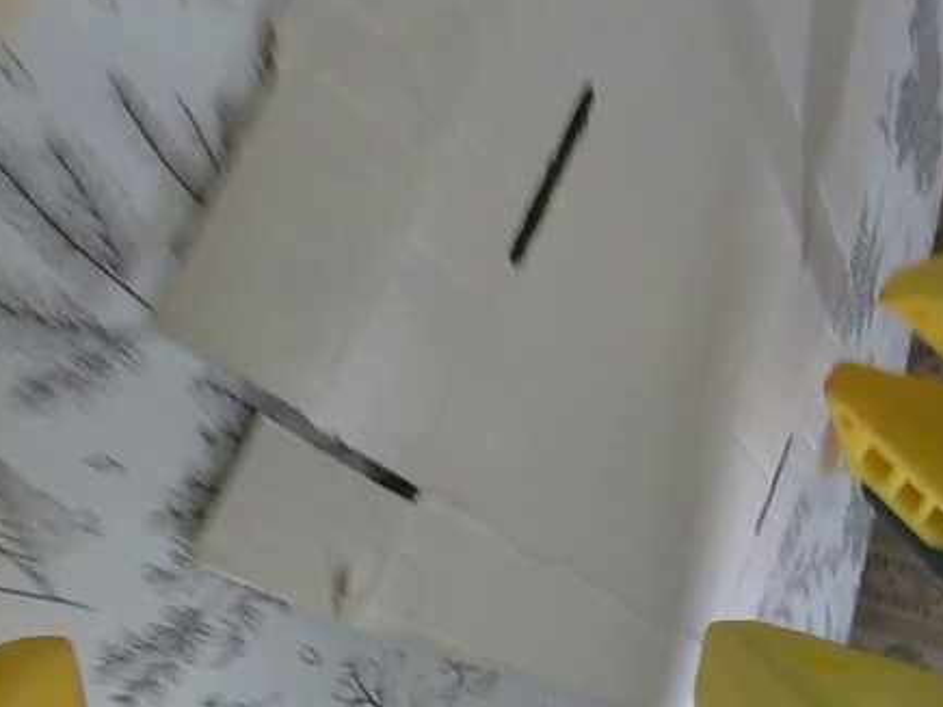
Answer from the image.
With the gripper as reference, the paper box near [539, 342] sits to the right.
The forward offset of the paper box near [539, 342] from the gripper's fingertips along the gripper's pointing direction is 10 centimetres.
